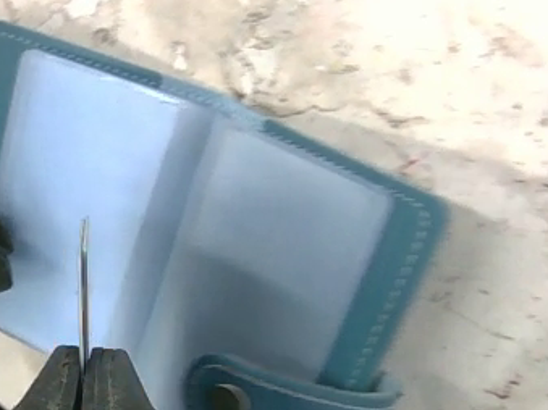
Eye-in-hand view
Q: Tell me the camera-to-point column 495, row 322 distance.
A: The depth is 185 mm.
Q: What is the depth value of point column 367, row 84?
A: 193 mm.
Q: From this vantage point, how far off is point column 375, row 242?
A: Its depth is about 169 mm.
